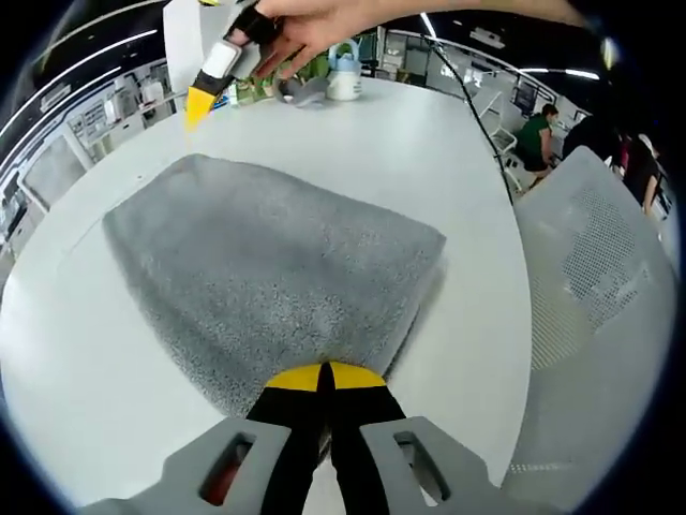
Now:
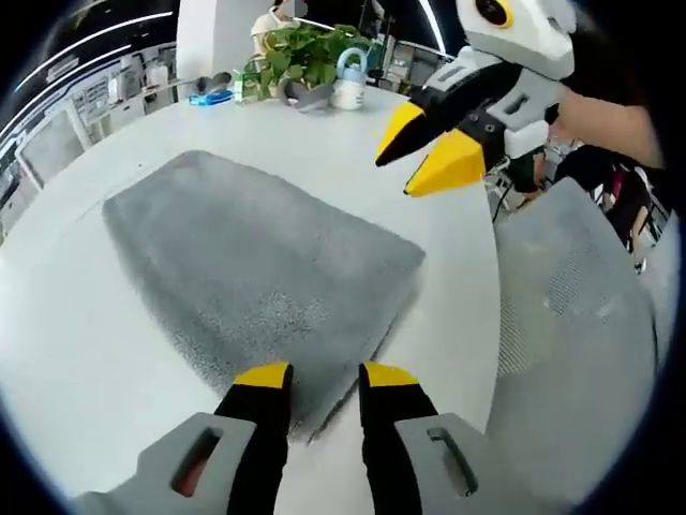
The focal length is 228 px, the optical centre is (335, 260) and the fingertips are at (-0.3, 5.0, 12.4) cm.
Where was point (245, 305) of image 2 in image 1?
[246, 310]
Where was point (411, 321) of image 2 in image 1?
[436, 315]
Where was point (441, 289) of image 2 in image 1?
[465, 276]
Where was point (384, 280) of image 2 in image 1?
[401, 271]
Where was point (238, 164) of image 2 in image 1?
[235, 163]
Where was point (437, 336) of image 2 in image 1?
[466, 329]
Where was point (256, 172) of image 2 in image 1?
[254, 168]
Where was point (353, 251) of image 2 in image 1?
[364, 242]
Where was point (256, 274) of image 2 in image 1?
[257, 275]
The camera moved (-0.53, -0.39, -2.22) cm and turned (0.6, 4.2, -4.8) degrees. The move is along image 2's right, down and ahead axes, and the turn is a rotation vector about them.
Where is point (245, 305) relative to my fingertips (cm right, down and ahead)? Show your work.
Match in image 1: (246, 310)
Lens distortion: small
Without the rotation = (246, 310) rotated by (-0.6, -4.2, 4.8) degrees = (222, 306)
Disparity in x = 222 - 245 = -23 px
Pixels from centre = 222 - 335 = -113 px
Depth = (focal length * move right - pixels from centre * move ahead) / disparity = (228 * (-0.53) - (-113) * (-2.22)) / (-23) = (-120.84 - 250.86) / (-23) = -371.7 / (-23) = 16.2 cm
Right of the camera ~ -6.8 cm
Down from the camera ~ 3.4 cm
From the fingertips = (right, down, depth) - fingertips = (-6.8, 3.4, 16.2) - (-0.3, 5.0, 12.4) = (-6.5, -1.6, 3.8) cm
Would the fingertips close on that exact spot? no
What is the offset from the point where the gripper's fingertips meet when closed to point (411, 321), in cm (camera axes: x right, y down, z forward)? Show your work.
Match in image 1: (436, 315)
Lens distortion: small
Without the rotation = (436, 315) rotated by (-0.6, -4.2, 4.8) degrees = (412, 323)
Disparity in y = 323 - 321 = 2 px, too small to triangulate
Estimated depth ~ 17.3 cm
Right of the camera ~ 6.2 cm
Down from the camera ~ 4.9 cm
From the fingertips = (right, down, depth) - fingertips = (6.2, 4.9, 17.3) - (-0.3, 5.0, 12.4) = (6.5, -0.1, 4.9) cm
Would the fingertips close on that exact spot? no
